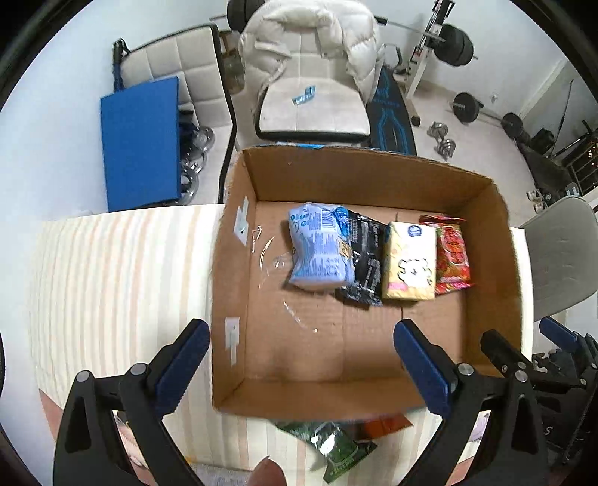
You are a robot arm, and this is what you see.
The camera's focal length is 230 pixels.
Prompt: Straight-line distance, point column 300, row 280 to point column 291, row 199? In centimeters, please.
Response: About 12.0 centimeters

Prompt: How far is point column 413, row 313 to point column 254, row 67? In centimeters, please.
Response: About 106.4 centimeters

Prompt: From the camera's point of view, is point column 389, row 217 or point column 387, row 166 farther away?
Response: Point column 389, row 217

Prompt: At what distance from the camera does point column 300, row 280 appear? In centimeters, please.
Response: About 24.4 centimeters

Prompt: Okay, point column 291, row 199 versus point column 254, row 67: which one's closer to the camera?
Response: Point column 291, row 199

